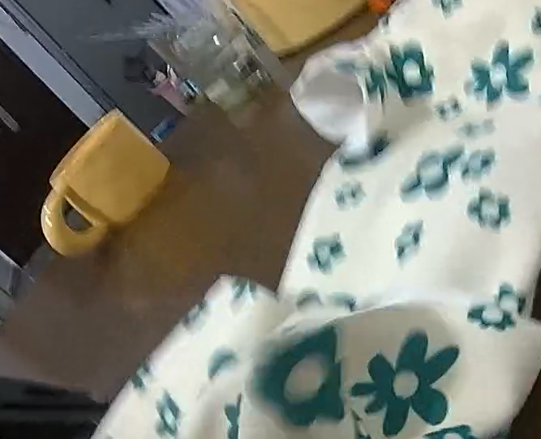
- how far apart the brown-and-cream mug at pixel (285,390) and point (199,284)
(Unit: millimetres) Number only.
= not in this picture
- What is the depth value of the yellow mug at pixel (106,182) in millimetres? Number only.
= 557
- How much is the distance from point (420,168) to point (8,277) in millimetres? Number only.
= 4399
